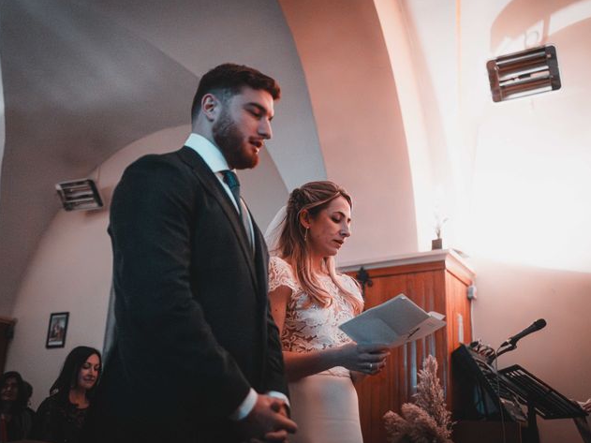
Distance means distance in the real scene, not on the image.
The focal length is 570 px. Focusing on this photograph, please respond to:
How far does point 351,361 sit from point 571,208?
286 cm

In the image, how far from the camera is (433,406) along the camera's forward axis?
2.72 meters

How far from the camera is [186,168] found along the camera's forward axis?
51.6 inches

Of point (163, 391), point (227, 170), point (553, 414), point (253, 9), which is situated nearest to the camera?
point (163, 391)

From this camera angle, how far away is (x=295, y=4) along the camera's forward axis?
12.1ft

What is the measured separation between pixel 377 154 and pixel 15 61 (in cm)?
369

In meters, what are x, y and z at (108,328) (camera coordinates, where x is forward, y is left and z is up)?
(6.03, 1.97, -1.12)

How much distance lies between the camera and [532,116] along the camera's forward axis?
14.0 feet

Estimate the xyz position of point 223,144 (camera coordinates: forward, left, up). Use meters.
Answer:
(1.46, 0.18, 0.20)

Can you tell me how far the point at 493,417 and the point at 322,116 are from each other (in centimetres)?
228

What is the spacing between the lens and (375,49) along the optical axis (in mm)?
3836

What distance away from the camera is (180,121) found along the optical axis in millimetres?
6108

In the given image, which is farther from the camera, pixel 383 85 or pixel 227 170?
pixel 383 85

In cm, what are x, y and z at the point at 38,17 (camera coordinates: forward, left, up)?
(501, 225, 179)

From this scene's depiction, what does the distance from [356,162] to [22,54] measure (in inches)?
136

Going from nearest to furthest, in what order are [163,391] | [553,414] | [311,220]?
1. [163,391]
2. [311,220]
3. [553,414]

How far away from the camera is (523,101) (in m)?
4.29

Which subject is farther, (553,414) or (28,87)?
(28,87)

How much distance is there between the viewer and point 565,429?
363cm

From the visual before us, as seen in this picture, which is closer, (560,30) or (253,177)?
(560,30)

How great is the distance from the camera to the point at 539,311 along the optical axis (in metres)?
3.95

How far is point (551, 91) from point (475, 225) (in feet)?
3.55

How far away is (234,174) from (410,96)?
3035mm
